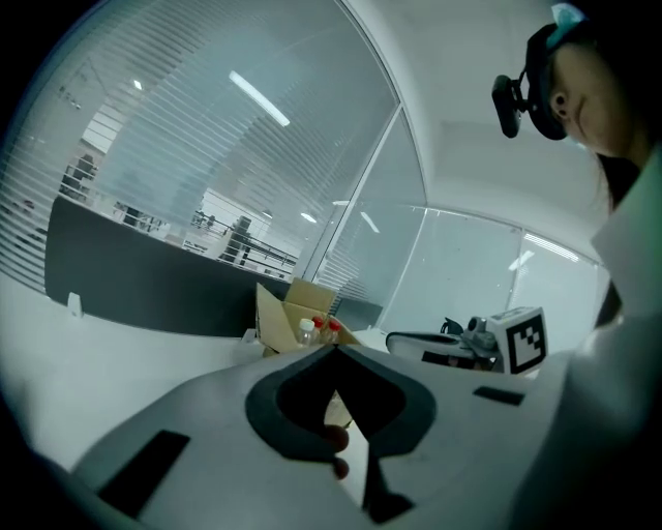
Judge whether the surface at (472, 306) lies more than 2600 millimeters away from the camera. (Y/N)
N
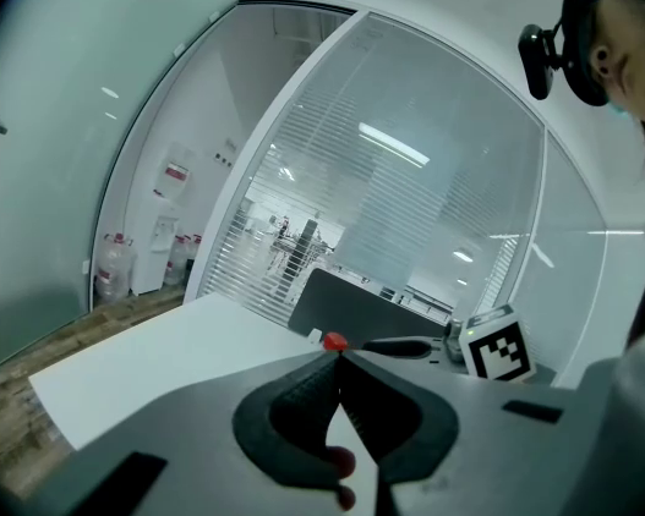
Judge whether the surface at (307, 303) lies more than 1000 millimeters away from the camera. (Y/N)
N
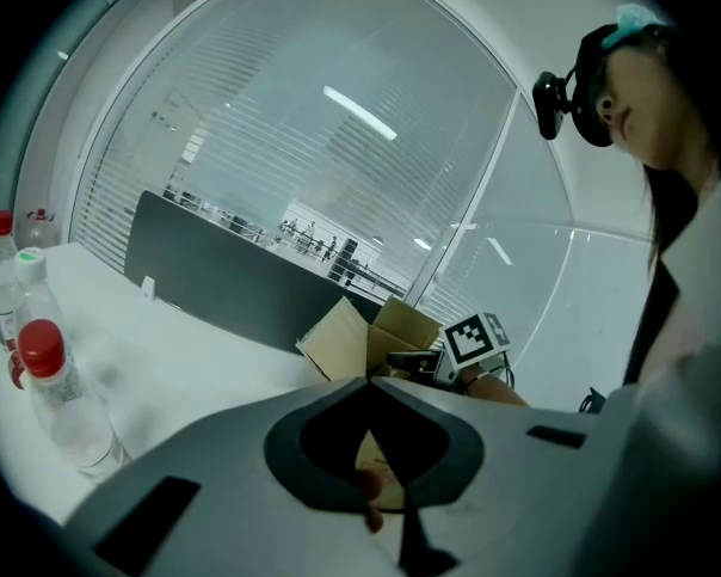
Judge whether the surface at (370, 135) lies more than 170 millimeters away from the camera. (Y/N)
Y
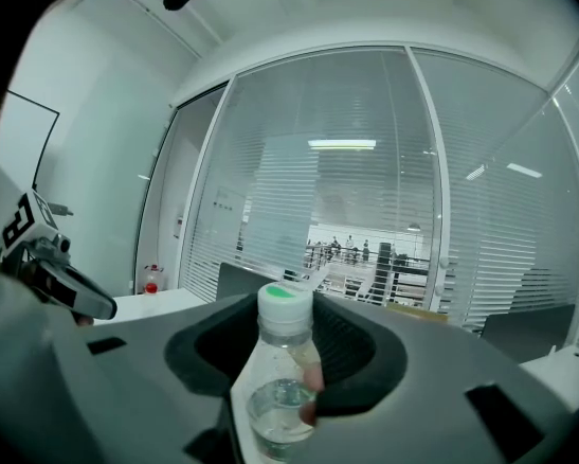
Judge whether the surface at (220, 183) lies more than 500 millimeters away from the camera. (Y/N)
Y
